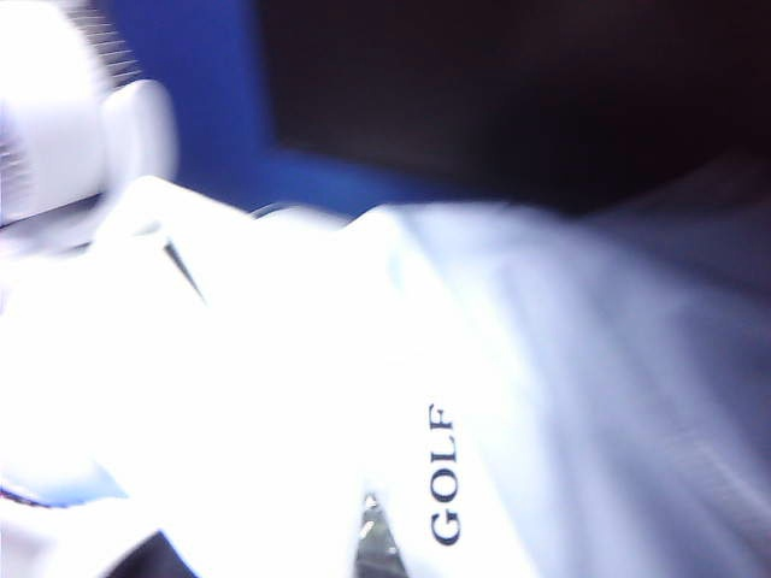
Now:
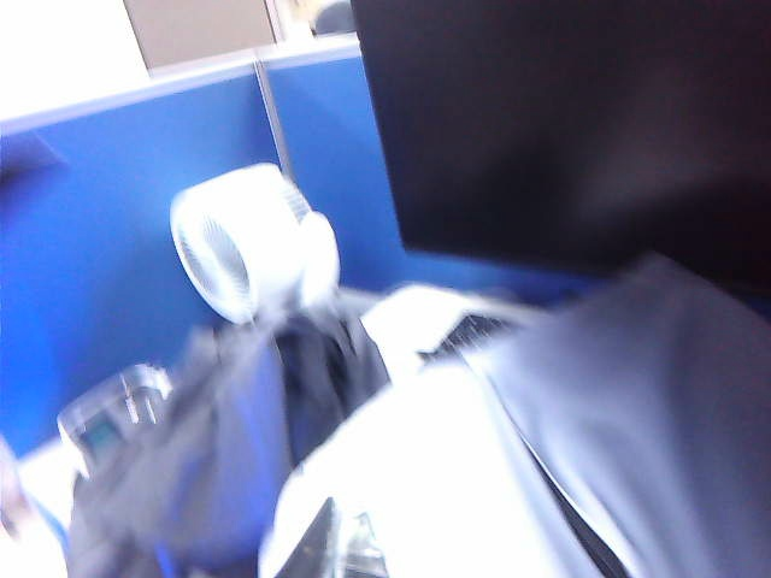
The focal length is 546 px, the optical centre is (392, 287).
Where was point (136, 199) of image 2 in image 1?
out of view
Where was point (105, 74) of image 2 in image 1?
out of view
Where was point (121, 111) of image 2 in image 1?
out of view
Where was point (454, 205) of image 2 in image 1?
[361, 79]
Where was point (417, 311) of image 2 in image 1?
[292, 237]
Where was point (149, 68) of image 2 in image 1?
out of view
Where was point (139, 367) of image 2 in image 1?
out of view
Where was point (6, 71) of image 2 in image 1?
out of view
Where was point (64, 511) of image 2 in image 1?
out of view
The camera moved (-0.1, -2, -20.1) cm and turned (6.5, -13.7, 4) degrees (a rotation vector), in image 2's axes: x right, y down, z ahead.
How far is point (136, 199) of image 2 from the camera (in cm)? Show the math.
In image 1: out of view, so can't triangulate
Depth by eye ≈ 81.2 cm
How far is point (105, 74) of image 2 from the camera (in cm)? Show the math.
In image 1: out of view, so can't triangulate
Depth by eye ≈ 167.4 cm
